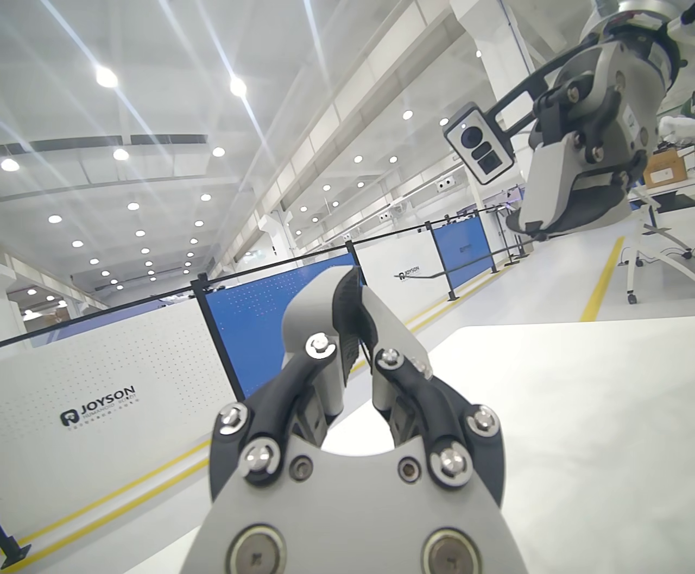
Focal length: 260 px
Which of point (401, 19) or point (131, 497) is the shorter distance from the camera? point (131, 497)
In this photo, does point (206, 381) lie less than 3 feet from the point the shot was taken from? No.
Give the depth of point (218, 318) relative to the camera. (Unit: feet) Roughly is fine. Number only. 6
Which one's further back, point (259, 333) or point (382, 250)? point (382, 250)
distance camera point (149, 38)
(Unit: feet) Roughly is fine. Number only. 9
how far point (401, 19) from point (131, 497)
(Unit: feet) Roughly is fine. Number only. 20
